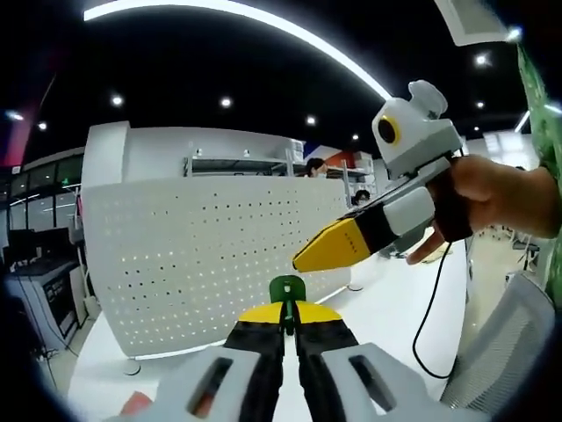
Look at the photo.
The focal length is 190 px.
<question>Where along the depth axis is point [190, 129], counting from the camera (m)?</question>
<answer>I'd estimate 2.481 meters.</answer>
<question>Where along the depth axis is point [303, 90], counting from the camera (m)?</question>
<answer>I'd estimate 2.491 meters.</answer>
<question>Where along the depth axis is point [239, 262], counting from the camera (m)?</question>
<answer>I'd estimate 0.377 meters.</answer>
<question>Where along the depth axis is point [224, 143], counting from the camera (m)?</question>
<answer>I'd estimate 2.825 meters.</answer>
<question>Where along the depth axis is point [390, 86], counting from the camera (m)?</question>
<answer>I'd estimate 2.254 meters.</answer>
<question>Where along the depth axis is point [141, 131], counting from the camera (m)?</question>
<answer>I'd estimate 1.976 meters.</answer>
